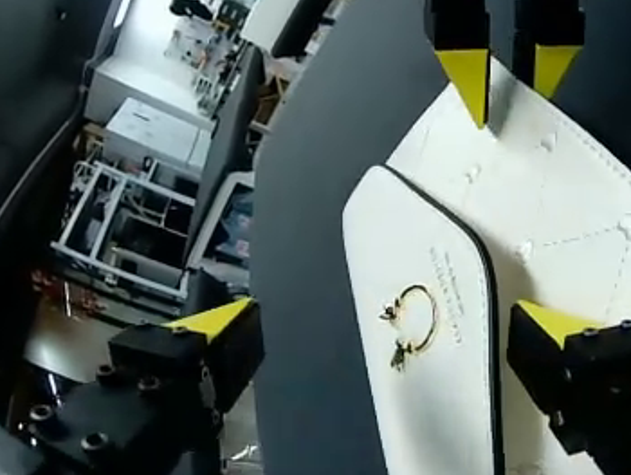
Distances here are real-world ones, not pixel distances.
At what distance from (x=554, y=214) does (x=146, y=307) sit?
3386 millimetres

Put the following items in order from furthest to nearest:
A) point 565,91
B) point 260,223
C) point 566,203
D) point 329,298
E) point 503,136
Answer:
point 260,223
point 329,298
point 565,91
point 503,136
point 566,203

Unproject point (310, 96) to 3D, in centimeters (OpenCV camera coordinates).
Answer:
(-1.2, -24.4, 63.8)

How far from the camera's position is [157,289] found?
3.172 m

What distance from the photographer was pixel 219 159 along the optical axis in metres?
1.736

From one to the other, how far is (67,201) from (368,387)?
4361mm

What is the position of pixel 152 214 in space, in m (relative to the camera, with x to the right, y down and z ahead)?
(-1.902, -0.206, 4.151)

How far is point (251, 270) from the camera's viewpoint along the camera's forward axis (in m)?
0.647

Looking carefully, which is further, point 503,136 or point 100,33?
point 100,33

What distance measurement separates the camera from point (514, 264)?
0.128 m

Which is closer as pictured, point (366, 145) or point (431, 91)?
point (431, 91)

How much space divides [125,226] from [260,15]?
123.42 inches

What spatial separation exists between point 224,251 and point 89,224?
94.03 inches

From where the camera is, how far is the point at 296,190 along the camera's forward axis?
1.796 feet

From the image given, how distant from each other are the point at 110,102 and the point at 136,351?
6371 millimetres

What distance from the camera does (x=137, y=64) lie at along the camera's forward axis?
5387 millimetres

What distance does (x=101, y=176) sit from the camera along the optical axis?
402.8 cm

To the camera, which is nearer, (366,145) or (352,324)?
(352,324)

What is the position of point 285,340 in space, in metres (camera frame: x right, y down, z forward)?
(-0.037, 0.121, 0.439)

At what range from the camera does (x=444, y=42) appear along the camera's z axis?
0.403ft

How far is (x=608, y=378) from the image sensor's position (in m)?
0.057

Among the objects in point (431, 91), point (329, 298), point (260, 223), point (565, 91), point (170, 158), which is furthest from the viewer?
point (170, 158)

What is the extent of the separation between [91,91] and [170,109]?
1.520 meters
